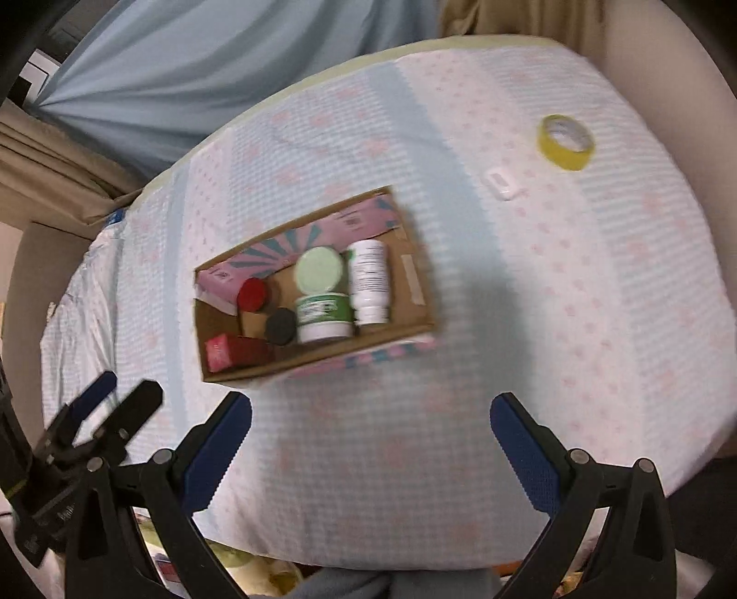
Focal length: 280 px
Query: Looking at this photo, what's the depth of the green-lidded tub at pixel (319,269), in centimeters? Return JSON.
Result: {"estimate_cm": 35.7}
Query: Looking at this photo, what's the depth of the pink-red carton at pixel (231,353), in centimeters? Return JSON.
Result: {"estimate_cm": 30.8}
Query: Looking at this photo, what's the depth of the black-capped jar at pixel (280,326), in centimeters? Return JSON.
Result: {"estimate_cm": 35.9}
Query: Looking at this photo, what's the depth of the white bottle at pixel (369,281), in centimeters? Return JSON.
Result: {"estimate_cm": 32.9}
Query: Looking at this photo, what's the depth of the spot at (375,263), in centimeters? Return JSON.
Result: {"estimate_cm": 33.1}
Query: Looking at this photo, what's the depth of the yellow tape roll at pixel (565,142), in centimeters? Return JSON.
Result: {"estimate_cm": 31.2}
